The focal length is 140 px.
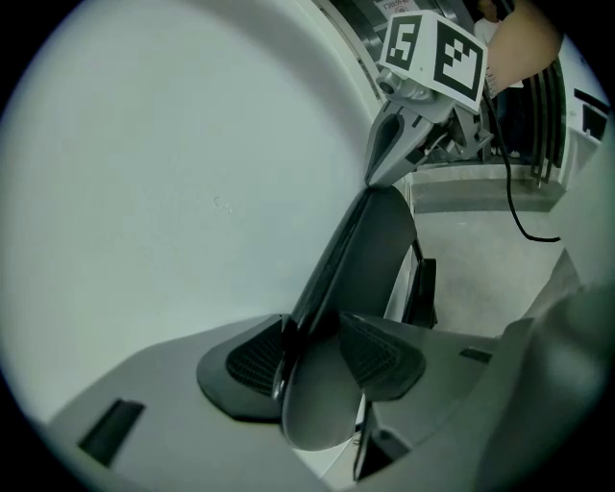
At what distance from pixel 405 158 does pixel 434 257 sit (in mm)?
1156

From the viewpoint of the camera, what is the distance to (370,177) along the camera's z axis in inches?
6.80

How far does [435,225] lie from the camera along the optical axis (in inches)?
40.95

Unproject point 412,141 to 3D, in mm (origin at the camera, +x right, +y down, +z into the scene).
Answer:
(101, -101, 107)

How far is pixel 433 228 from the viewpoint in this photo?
1.04 metres

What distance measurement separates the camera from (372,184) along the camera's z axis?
17.1 centimetres

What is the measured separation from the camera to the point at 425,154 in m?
0.11

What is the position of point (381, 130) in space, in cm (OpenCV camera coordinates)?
(9.3, -14.5, 14.5)

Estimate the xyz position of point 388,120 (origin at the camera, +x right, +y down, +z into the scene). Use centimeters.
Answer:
(9.7, -15.1, 13.2)

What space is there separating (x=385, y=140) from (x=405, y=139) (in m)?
0.05

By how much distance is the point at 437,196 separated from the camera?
1.06 meters

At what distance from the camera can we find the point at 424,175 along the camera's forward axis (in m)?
1.19

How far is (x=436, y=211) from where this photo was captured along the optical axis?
1116mm

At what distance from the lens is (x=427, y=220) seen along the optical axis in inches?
44.20
